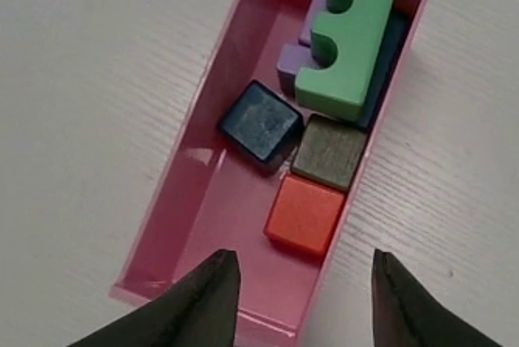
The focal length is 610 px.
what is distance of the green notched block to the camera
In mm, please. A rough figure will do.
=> 252 millimeters
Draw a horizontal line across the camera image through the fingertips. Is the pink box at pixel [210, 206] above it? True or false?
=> true
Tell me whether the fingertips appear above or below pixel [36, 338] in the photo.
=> above
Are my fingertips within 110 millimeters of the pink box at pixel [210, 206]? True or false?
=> false
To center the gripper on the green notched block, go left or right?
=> right
